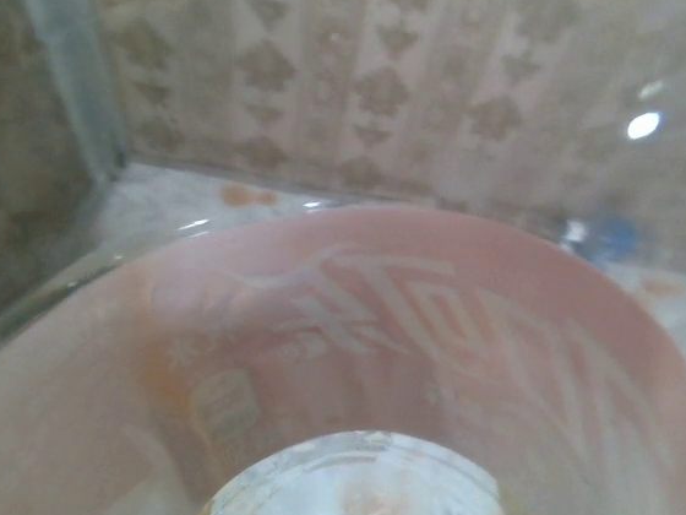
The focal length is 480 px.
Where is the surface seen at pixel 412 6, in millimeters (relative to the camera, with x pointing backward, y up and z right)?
(-491, 256, 71)

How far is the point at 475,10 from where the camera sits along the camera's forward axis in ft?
1.59

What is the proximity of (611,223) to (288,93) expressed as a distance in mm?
477

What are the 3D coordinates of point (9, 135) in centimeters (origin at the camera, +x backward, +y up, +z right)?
(-49.4, 12.6, -34.6)

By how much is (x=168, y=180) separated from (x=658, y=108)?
613 millimetres

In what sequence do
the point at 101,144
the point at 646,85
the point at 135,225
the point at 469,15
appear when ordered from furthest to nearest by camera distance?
the point at 101,144
the point at 135,225
the point at 646,85
the point at 469,15

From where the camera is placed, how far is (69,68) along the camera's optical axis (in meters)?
0.56

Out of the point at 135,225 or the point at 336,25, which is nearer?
the point at 336,25

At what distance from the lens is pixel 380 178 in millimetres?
683

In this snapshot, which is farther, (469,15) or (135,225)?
(135,225)

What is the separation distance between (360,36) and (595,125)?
0.30m

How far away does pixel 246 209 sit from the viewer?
25.31 inches

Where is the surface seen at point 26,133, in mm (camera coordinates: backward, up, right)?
(-520, 135, -345)

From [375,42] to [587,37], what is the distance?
220mm

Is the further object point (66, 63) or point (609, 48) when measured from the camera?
point (66, 63)

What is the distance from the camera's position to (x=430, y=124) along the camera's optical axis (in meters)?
0.60

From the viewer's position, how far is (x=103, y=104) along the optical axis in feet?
2.02

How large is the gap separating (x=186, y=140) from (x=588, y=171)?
546 millimetres

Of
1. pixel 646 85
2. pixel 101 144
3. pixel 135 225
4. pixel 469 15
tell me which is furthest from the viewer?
pixel 101 144

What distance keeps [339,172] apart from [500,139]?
0.722 ft

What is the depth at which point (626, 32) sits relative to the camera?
0.48 meters

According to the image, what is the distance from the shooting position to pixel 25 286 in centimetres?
56.5

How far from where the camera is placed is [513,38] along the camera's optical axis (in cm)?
50.3
